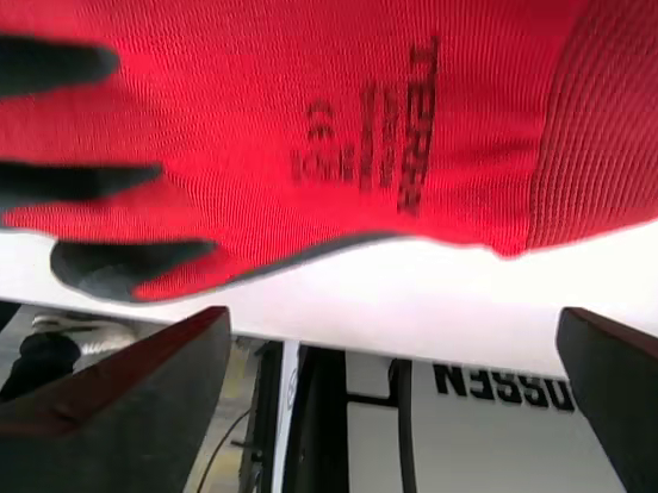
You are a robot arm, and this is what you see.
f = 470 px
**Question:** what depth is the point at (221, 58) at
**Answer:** About 9.2 cm.

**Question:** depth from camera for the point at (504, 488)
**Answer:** Maybe 36.1 cm.

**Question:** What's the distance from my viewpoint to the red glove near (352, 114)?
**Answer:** The depth is 10.0 cm.

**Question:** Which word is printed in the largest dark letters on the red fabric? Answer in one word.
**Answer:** TERRA

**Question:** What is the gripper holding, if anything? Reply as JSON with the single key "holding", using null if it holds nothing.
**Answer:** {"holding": null}

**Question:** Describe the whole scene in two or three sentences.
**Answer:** A red knitted work glove with dark-coated fingertips lies on a white surface, seen close up. Two dark gripper fingers reach in from the lower left and right corners. Beyond the edge of the white surface are a grey panel with black lettering, some dark framework and cables, and part of a person's shoe on the floor.

